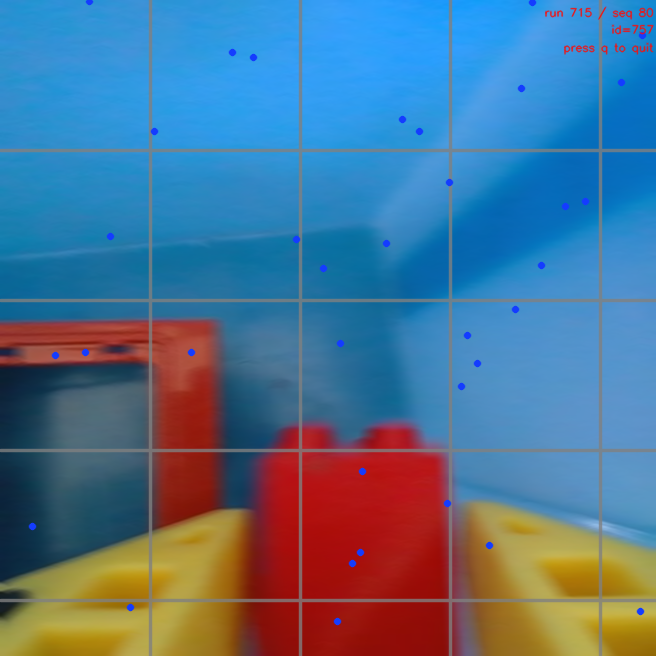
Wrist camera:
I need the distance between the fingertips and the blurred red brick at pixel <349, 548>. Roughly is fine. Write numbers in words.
thirteen millimetres
